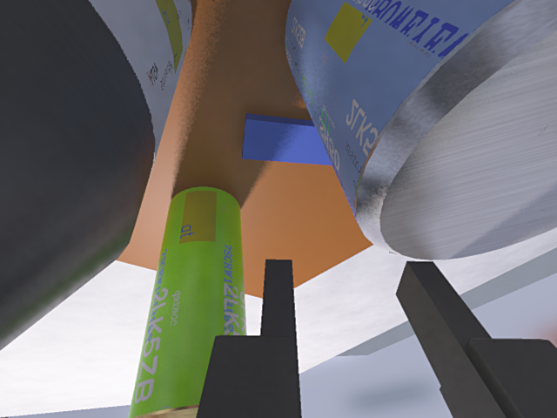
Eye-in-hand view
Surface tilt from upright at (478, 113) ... 90 degrees
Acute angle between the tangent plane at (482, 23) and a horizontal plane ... 86 degrees
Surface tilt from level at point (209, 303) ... 90 degrees
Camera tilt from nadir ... 49 degrees
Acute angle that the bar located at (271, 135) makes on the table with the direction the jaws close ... 11 degrees
